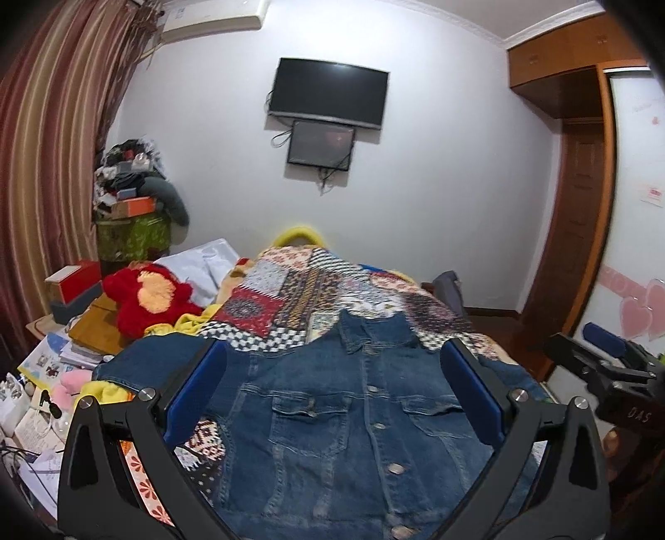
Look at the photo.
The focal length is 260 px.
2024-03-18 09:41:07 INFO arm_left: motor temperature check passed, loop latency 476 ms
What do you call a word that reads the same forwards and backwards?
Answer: A palindrome
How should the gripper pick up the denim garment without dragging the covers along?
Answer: Pinch only the denim at the shoulders or collar and lift it gently straight up.
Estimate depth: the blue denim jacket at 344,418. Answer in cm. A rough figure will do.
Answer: ~36 cm
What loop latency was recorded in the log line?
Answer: The recorded loop latency was 476 ms.
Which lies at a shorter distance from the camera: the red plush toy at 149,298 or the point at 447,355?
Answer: the point at 447,355
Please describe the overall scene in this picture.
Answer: This is a cluttered bedroom with pale walls, where clothing is laid out on a bed in front of two dark robot grippers. Striped curtains and piles of belongings fill the left side, while two dark screens hang on the far wall. A brown wooden door stands on the right.
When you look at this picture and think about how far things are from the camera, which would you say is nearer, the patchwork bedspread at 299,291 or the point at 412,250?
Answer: the patchwork bedspread at 299,291
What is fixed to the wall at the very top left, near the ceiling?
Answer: A white air conditioner
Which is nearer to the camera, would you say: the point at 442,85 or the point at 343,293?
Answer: the point at 343,293
